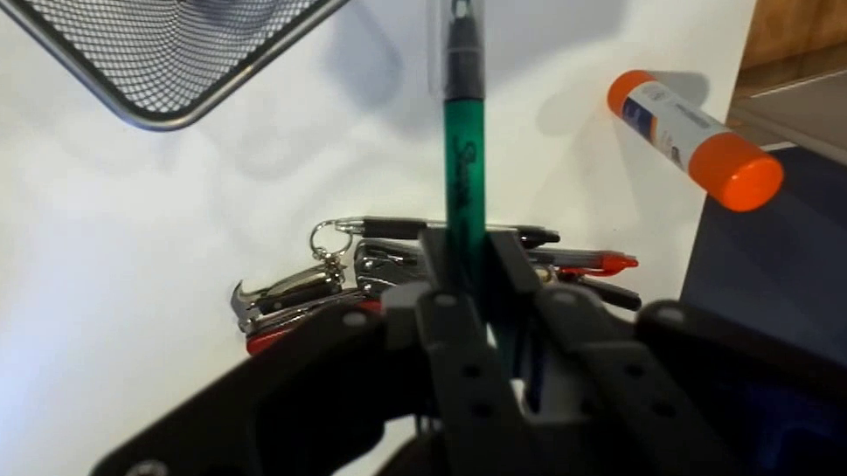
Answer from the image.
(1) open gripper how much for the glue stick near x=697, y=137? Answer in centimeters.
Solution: 2.7
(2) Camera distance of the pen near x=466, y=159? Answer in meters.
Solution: 0.158
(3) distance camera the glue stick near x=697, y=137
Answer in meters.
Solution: 0.290
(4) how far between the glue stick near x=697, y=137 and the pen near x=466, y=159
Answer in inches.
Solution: 7.3
